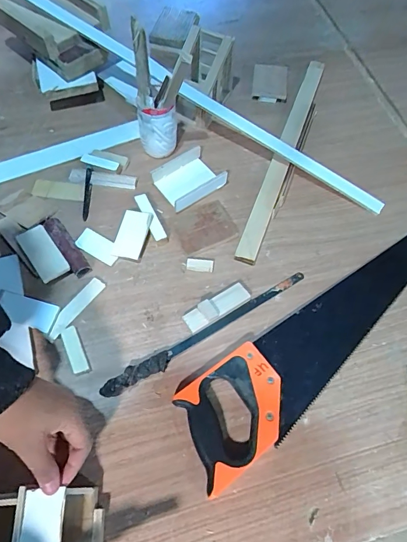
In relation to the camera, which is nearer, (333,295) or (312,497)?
(312,497)

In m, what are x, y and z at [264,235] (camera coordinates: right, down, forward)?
(0.093, -0.055, 0.599)

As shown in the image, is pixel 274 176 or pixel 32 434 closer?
pixel 32 434

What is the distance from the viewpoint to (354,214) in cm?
63.7

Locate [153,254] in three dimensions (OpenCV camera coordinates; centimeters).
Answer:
(-7.5, -2.5, 58.2)

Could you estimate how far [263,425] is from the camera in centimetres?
45.8

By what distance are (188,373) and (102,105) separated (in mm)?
539

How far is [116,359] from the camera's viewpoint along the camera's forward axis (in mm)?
509

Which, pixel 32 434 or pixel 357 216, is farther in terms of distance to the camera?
pixel 357 216

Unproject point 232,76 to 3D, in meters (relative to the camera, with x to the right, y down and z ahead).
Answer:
(0.059, -0.398, 0.798)

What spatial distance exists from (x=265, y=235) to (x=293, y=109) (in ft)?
0.923

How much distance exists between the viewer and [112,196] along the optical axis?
0.627 m

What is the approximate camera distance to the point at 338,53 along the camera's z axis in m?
0.838

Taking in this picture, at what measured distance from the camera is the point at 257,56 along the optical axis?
837mm

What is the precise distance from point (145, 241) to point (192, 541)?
14.95 inches

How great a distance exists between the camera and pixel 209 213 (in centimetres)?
61.4

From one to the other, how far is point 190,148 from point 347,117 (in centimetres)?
30.7

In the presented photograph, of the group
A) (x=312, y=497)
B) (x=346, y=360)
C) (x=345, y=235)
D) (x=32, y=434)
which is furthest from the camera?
(x=345, y=235)

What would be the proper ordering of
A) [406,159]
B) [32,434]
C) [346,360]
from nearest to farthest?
[32,434] < [346,360] < [406,159]

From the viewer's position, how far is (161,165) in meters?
0.650

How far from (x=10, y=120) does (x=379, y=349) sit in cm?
72.5

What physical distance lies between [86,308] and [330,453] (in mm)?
359

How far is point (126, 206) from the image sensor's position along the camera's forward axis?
2.020 feet
